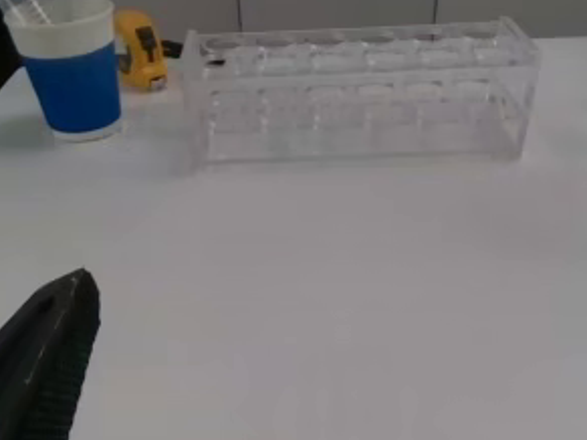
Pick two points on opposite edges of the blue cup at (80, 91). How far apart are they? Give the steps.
True size ≈ 9.9 cm
Edges: (57, 6), (93, 138)
Size in pixels = √((93 - 57)² + (138 - 6)²) = 137 px
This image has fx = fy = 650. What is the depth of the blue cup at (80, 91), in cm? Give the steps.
Distance from the camera = focal length · true size / size in pixels = 650 · 9.9 / 137 = 47.0 cm
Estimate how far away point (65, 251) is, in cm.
40.0
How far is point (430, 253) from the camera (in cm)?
38.2
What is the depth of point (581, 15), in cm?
111.3
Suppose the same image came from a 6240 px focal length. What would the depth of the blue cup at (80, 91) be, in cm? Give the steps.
Distance from the camera = focal length · true size / size in pixels = 6240 · 9.9 / 137 = 450.9 cm
